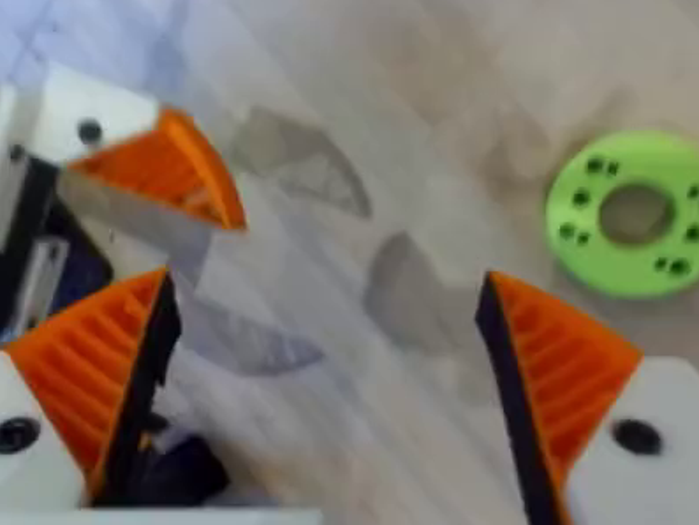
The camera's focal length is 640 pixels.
(1) Find the real distance, not the image one, between the surface at (645, 60) and the surface at (180, 450). Answer in m. Digits only.
Solution: 0.380
(2) What's the distance to the surface at (171, 138) from the camera position, in m? Digits only.
Solution: 0.259
(3) The surface at (180, 450) and the surface at (645, 60): which one is nearer to the camera?
Solution: surface at (645, 60)
(4) Q: distance between the surface at (256, 360) and the surface at (83, 217), in m? Digits only.
Solution: 0.172
